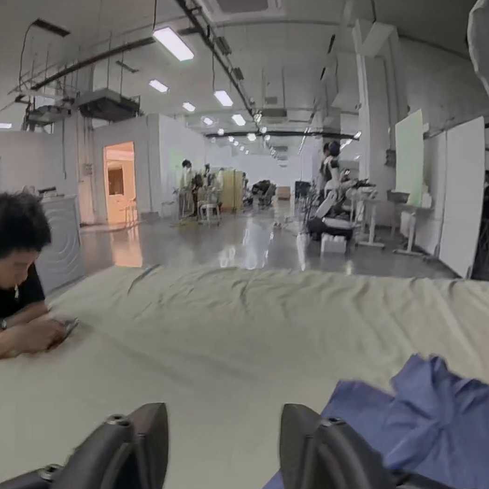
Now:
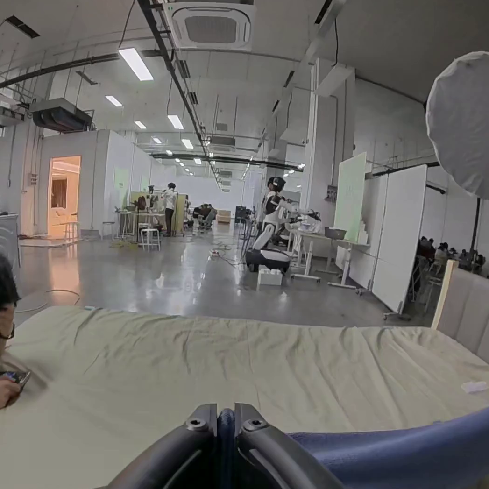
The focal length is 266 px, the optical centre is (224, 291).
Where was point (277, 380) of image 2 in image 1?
[345, 322]
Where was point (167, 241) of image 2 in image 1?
[228, 217]
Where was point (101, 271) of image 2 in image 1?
[162, 248]
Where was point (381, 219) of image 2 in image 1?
[443, 181]
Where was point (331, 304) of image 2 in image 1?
[398, 271]
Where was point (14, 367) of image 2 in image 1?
[63, 317]
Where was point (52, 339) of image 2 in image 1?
[105, 291]
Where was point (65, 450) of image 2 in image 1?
[103, 387]
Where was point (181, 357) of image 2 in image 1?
[240, 300]
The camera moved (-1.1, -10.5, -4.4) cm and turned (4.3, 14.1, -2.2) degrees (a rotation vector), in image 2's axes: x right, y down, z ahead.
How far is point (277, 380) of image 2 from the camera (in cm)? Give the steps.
Same point in image 1: (345, 322)
Lens distortion: too large to triangulate
Estimated depth ≈ 63.8 cm
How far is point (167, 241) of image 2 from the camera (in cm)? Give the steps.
Same point in image 1: (228, 217)
Lens distortion: small
With the camera's turn undone = (228, 217) rotated by (-4.3, -14.1, 2.2) degrees = (164, 236)
Shift in y = 236 − 241 = -5 px, too small to triangulate
Estimated depth ≈ 420.8 cm
